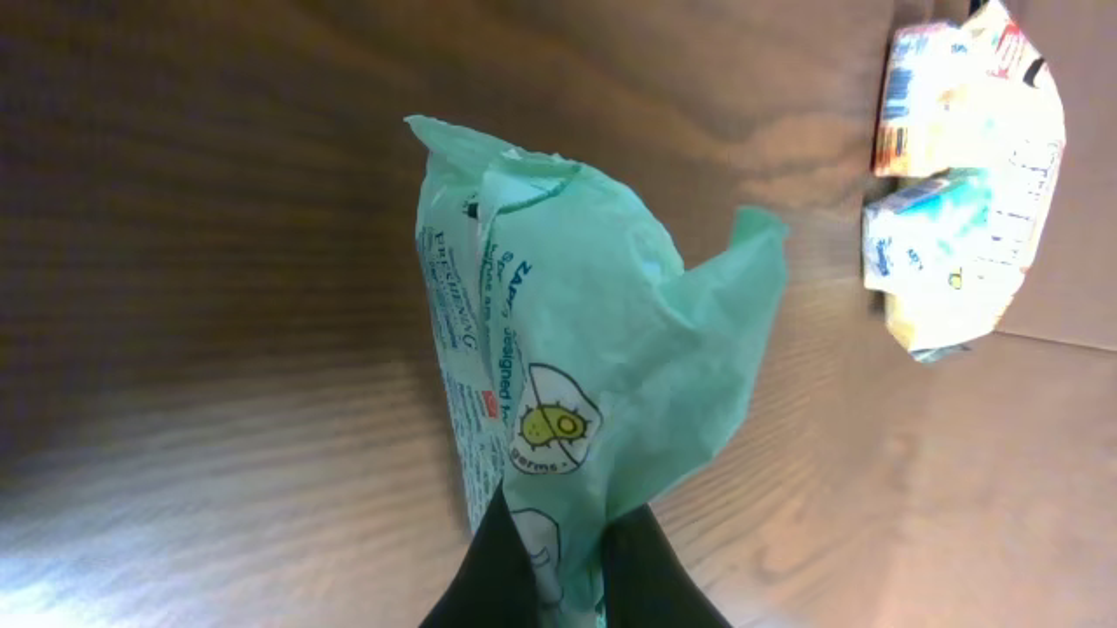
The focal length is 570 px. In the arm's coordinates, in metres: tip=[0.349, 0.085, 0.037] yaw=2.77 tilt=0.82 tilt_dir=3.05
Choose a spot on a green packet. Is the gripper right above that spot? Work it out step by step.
Green packet: pixel (599, 342)
Where the gripper would land: (461, 467)
Offset right in the image ≈ -0.008 m, ignoring height (the point only appears right of the landing spot because of the viewpoint)
Offset up in the image ≈ 0.035 m
Image right, in the arm's axes = (cos(yaw), sin(yaw)) = (cos(2.77), sin(2.77)) = (-0.932, 0.363)
Image up, in the arm's axes = (-sin(yaw), cos(yaw)) = (-0.363, -0.932)
Move = offset right · image right + offset up · image up = -0.008 · (-0.932, 0.363) + 0.035 · (-0.363, -0.932) = (-0.005, -0.036) m
Target = tip + move = (0.349, 0.085) + (-0.005, -0.036) = (0.344, 0.049) m
Length of the move = √((-0.005)² + (-0.036)²) = 0.036 m
Lined up (within 0.02 m)? 0.036 ≥ 0.02, so no
